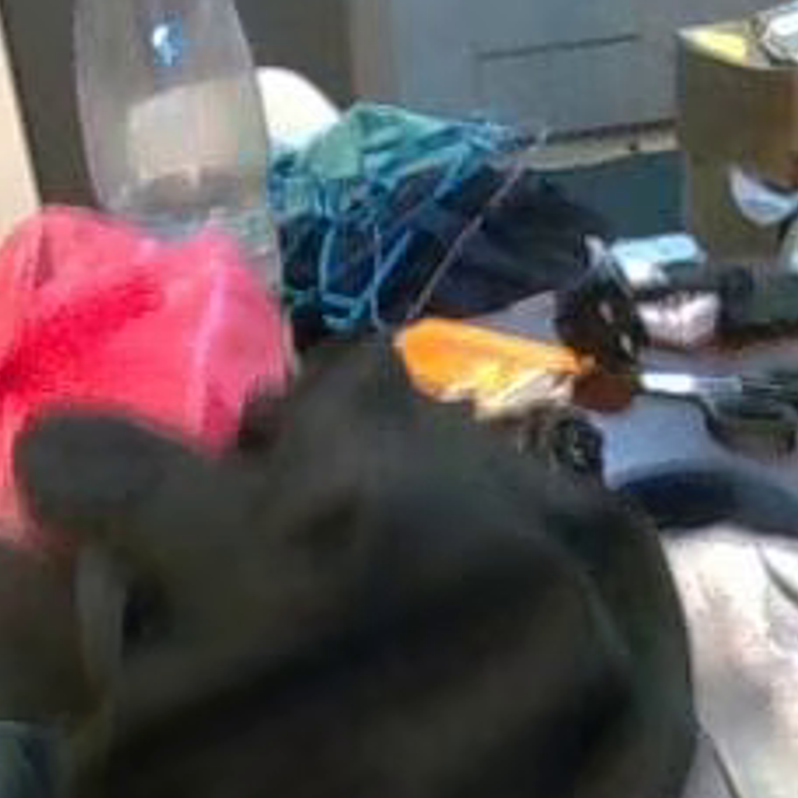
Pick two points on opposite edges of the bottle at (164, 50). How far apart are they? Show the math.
Real span ≈ 6.9 cm
Edge pixels: (80, 63), (246, 39)
Apparent span = √((246 − 80)² + (63 − 39)²) = 168 px
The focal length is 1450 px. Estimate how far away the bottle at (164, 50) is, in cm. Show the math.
Depth = focal length × real span ÷ apparent span = 1450 × 6.9 ÷ 168 = 59.6 cm
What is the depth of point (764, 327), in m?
0.753
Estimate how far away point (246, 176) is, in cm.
61.7
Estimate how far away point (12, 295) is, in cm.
50.6
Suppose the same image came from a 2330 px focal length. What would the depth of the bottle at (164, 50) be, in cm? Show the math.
Depth = focal length × real span ÷ apparent span = 2330 × 6.9 ÷ 168 = 95.7 cm
